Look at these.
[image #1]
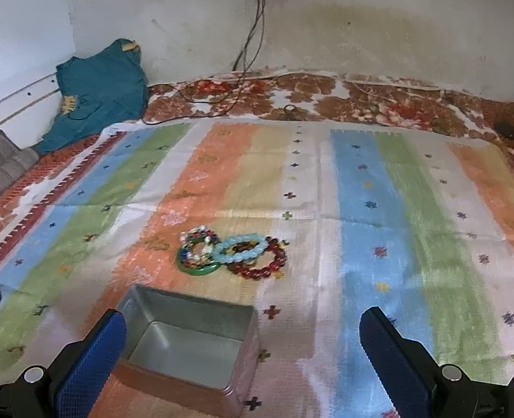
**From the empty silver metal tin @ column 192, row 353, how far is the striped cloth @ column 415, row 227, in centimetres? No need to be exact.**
38

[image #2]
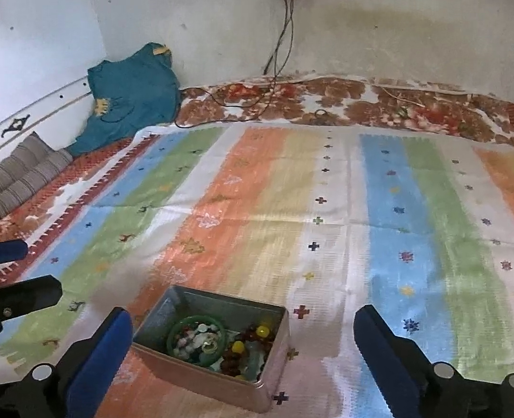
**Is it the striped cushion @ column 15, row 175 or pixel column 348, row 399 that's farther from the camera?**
striped cushion @ column 15, row 175

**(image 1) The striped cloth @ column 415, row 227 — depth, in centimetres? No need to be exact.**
43

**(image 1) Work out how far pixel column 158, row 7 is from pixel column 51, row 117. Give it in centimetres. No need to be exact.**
65

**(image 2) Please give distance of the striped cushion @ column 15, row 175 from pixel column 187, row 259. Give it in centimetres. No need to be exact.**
76

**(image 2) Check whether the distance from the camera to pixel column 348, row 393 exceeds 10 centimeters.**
yep

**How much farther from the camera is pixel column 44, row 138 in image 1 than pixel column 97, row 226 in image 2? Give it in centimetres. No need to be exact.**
30

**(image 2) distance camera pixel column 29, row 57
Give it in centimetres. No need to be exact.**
81

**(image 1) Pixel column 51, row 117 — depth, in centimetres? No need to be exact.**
99

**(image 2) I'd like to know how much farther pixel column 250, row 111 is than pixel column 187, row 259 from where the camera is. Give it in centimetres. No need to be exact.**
50

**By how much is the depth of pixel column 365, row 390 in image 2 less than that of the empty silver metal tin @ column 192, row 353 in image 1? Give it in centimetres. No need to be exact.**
4

